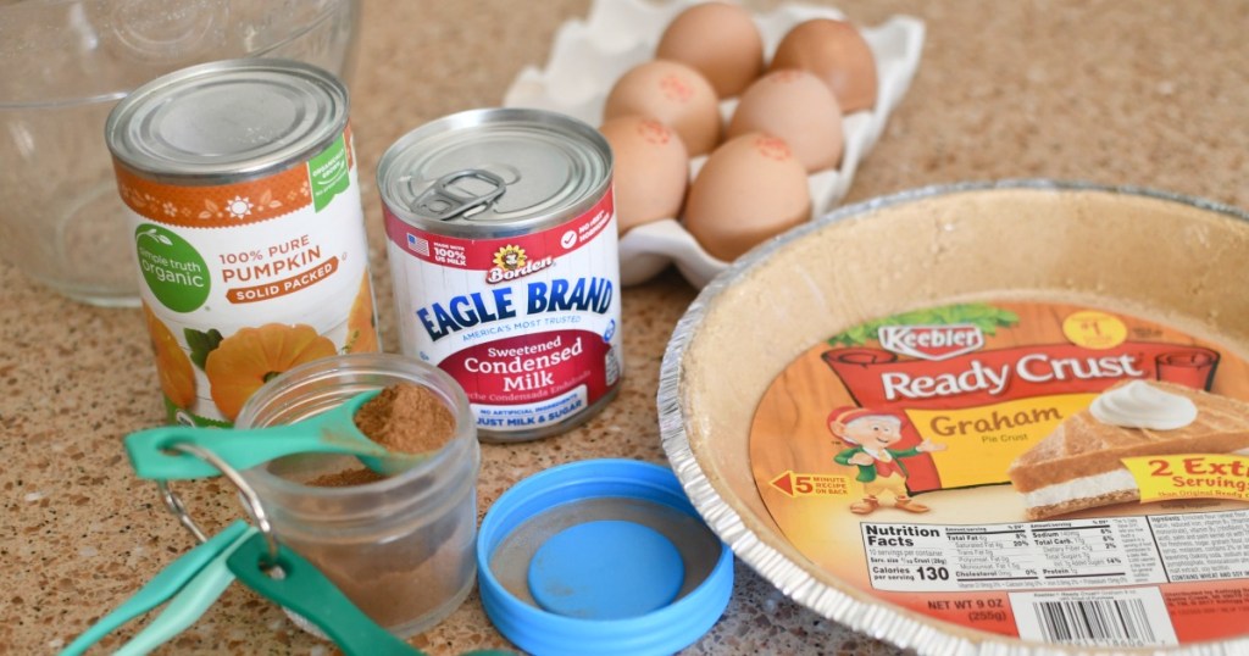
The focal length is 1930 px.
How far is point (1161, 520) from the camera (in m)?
0.589
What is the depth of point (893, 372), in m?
0.664
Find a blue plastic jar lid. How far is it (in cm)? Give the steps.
Location: (603, 562)
Endpoints: (477, 552), (732, 572)
Size in pixels = sqrt((732 - 477)**2 + (572 - 552)**2) = 256 px
Actual size ~ 7.7 cm
Distance = focal length * actual size / size in pixels = 1930 * 7.7 / 256 = 58.1 cm
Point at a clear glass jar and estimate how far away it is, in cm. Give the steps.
Location: (378, 516)
Endpoints: (304, 366), (440, 618)
Size in pixels = sqrt((440 - 304)**2 + (618 - 366)**2) = 286 px
Actual size ~ 8.2 cm
Distance = focal length * actual size / size in pixels = 1930 * 8.2 / 286 = 55.3 cm
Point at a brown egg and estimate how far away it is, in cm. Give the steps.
Location: (745, 195)
Endpoints: (695, 239), (792, 154)
Size in pixels = sqrt((792 - 695)**2 + (239 - 154)**2) = 129 px
Actual size ~ 4.6 cm
Distance = focal length * actual size / size in pixels = 1930 * 4.6 / 129 = 68.8 cm
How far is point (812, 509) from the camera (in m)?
0.597
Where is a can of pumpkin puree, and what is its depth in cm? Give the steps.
Location: (243, 228)
Endpoints: (232, 60), (232, 420)
Size in pixels = 420 - 60 = 360 px
Actual size ~ 10.9 cm
Distance = focal length * actual size / size in pixels = 1930 * 10.9 / 360 = 58.4 cm
